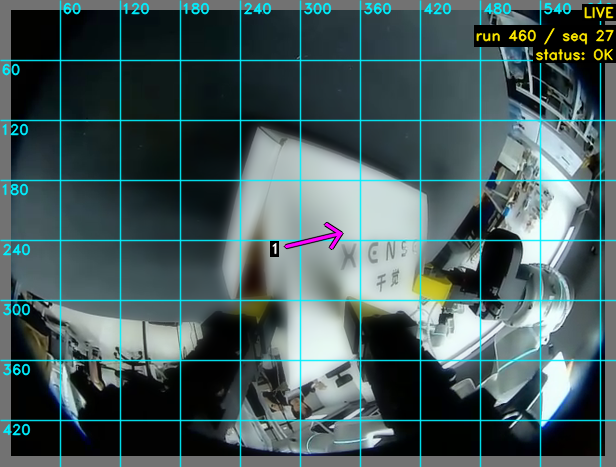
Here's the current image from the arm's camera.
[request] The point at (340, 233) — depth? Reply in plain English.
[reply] 5.0in, roughly.
